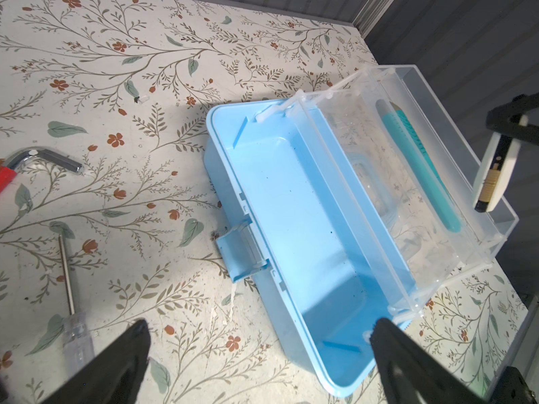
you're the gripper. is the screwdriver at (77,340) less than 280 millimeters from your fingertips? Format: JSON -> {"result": true}
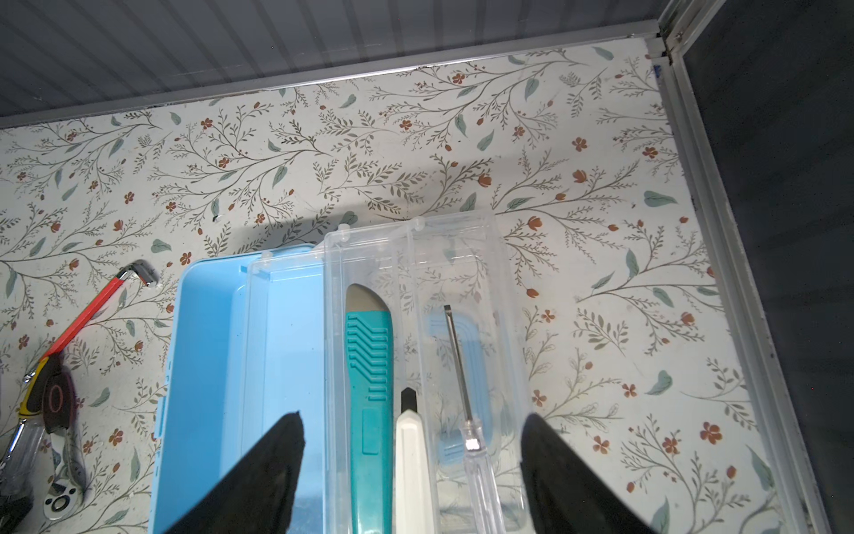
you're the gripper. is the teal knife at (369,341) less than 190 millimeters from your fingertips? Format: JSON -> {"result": true}
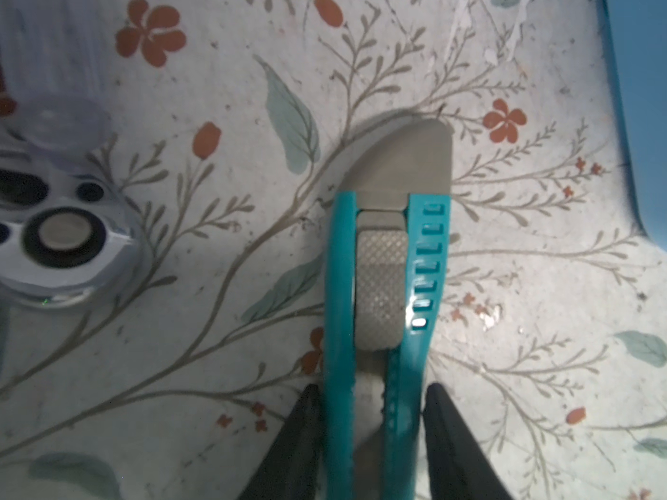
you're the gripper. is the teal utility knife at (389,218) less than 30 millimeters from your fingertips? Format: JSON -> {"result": false}
